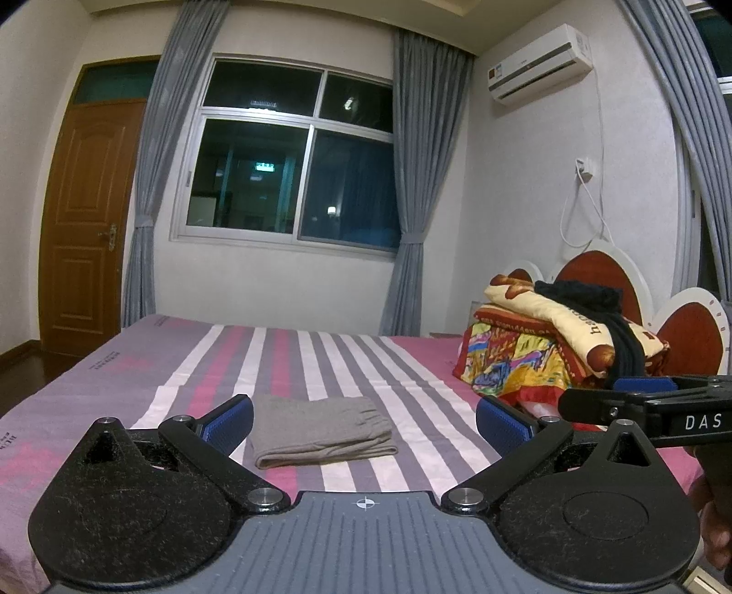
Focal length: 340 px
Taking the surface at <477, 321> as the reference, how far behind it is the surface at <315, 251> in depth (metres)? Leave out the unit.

0.92

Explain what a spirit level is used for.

A spirit level is used to check whether a surface is perfectly horizontal or vertical.

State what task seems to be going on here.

It looks like the task is folding or handling a piece of grey cloth on a bed.

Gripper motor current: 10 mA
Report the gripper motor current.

The gripper motor current is 10 mA.

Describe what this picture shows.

A black gripper with blue pads is held in front of a bed with a striped sheet and a folded grey cloth, in a bedroom with a window, grey curtains, a wooden door and a wall-mounted air conditioner.

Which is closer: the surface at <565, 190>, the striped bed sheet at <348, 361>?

striped bed sheet at <348, 361>

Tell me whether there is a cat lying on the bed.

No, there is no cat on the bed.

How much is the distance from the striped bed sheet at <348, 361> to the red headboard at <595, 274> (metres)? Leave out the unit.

1.12

